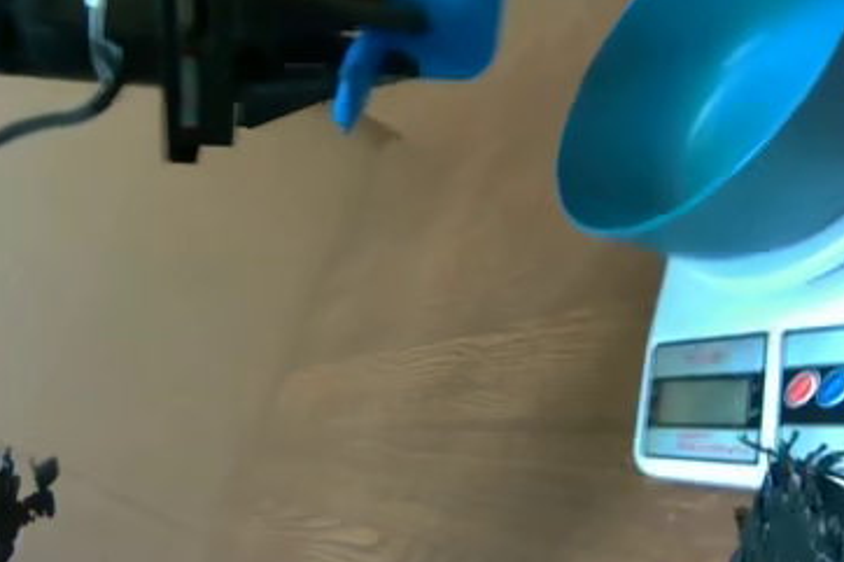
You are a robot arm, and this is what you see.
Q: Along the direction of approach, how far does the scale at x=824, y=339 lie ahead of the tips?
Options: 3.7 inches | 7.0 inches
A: 7.0 inches
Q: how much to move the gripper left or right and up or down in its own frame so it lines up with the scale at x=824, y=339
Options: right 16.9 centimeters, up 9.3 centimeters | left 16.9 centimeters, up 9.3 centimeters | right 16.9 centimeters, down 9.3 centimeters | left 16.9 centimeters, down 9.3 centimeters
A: right 16.9 centimeters, down 9.3 centimeters
